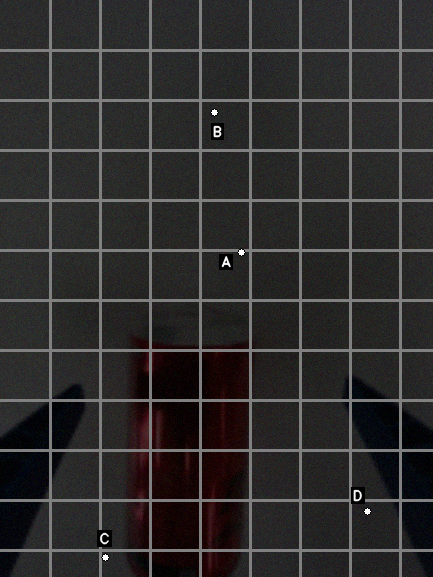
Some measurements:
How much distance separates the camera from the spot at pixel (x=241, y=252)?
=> approximately 169 mm
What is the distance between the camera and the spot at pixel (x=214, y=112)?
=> approximately 164 mm
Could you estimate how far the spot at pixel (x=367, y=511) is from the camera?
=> approximately 175 mm
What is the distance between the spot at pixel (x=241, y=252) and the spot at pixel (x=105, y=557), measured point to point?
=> approximately 182 mm
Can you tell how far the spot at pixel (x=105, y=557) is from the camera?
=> approximately 193 mm
